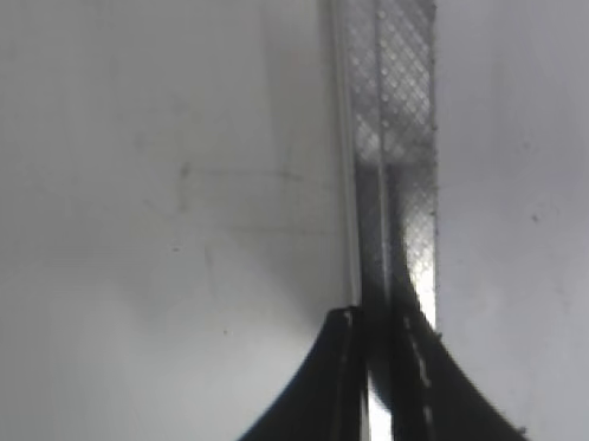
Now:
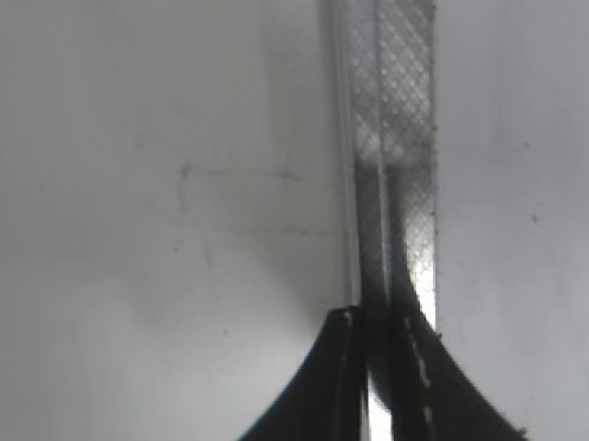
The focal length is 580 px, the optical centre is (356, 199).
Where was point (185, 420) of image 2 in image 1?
[183, 422]
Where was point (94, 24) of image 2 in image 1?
[92, 23]
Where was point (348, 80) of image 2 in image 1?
[348, 81]
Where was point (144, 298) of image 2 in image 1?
[143, 299]
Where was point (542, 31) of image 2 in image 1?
[541, 31]
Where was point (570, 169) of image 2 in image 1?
[569, 169]
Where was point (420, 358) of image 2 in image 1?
on the gripper
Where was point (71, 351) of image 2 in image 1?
[69, 353]
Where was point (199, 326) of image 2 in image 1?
[198, 328]
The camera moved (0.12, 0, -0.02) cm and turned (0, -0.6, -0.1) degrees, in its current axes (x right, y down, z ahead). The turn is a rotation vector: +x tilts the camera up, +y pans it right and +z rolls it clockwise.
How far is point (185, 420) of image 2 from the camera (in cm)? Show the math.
Match in image 1: (183, 422)
Lens distortion: small
With the camera's turn undone = (183, 422) rotated by (0, 0.6, 0.1) degrees = (189, 421)
Parallax in x = 189 - 185 = 4 px, too small to triangulate
Estimated depth ≈ 12.8 cm
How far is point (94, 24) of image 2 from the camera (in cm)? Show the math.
Match in image 1: (92, 23)
Lens distortion: small
With the camera's turn undone = (92, 23) rotated by (0, 0.6, 0.1) degrees = (100, 23)
Parallax in x = 100 - 94 = 6 px, too small to triangulate
Estimated depth ≈ 10.2 cm
